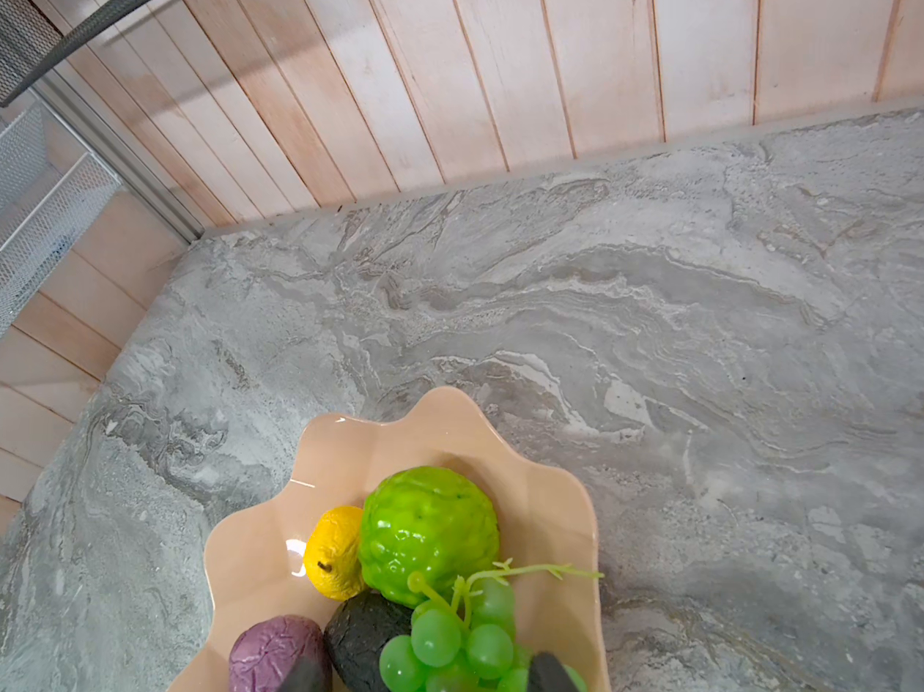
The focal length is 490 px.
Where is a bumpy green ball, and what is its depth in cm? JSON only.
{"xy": [429, 529], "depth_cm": 23.2}
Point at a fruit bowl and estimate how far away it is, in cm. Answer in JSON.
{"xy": [351, 452], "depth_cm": 32.6}
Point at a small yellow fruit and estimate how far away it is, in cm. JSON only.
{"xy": [331, 550], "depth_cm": 27.2}
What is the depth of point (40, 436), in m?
0.699
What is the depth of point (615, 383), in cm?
31.3
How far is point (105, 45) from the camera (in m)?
0.587
